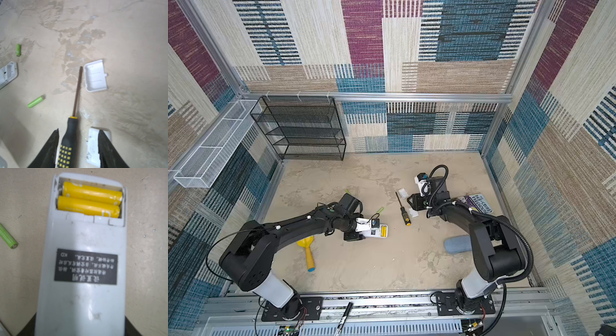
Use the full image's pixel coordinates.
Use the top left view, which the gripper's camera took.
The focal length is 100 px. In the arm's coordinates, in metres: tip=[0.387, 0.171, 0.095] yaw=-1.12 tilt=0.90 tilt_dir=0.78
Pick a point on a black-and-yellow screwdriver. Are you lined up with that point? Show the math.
Black-and-yellow screwdriver: at (68, 138)
Going straight down, the gripper lands at: (94, 130)
Offset right in the image ≈ -0.038 m
Offset up in the image ≈ -0.009 m
Image right, in the arm's axes = (cos(yaw), sin(yaw)) = (cos(-1.12), sin(-1.12)) = (0.436, -0.900)
Image up, in the arm's axes = (-sin(yaw), cos(yaw)) = (0.900, 0.436)
Move = offset right × image right + offset up × image up = -0.038 × (0.436, -0.900) + (-0.009) × (0.900, 0.436) = (-0.025, 0.030) m
Target = tip + move = (0.387, 0.171) + (-0.025, 0.030) = (0.362, 0.201) m
Distance to move = √((-0.025)² + 0.030²) = 0.039 m
Lined up (within 0.02 m)? 0.039 ≥ 0.02, so no
